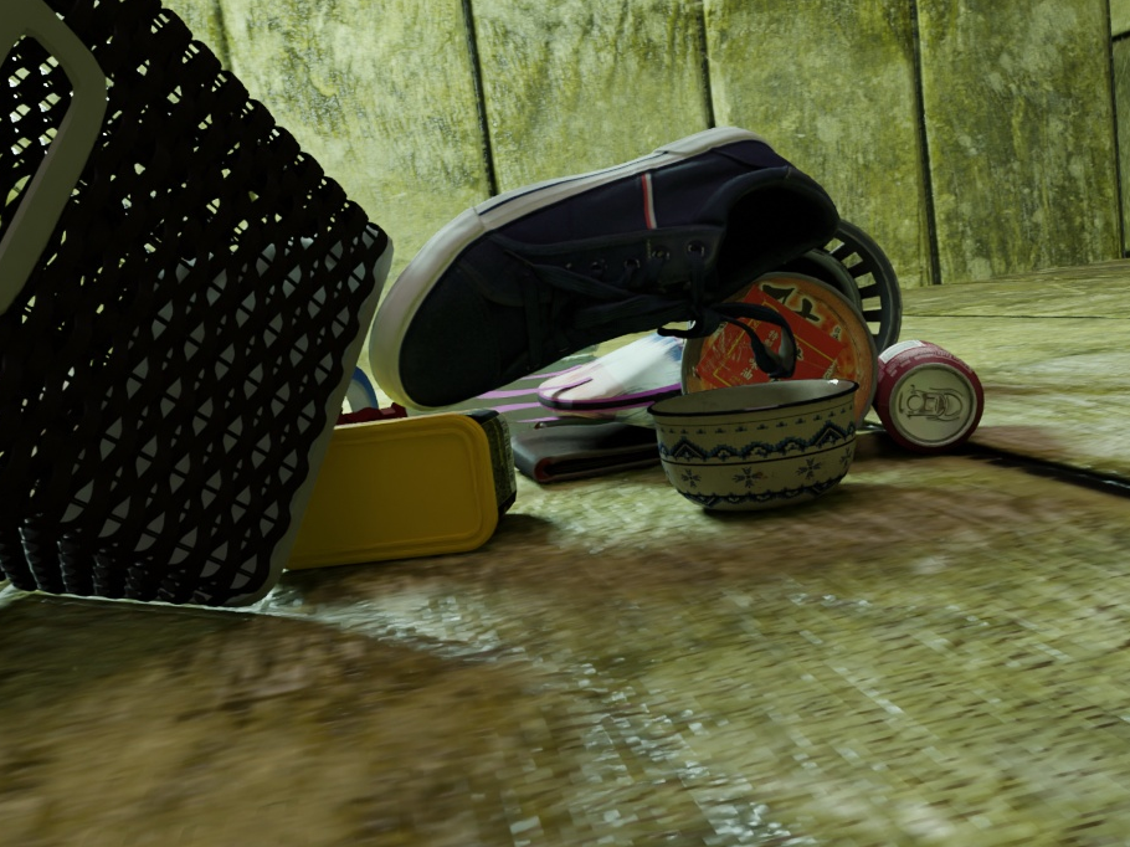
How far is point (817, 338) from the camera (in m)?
0.713
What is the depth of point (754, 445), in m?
0.599
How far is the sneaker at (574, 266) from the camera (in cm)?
64.0
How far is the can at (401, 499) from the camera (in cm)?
65.0
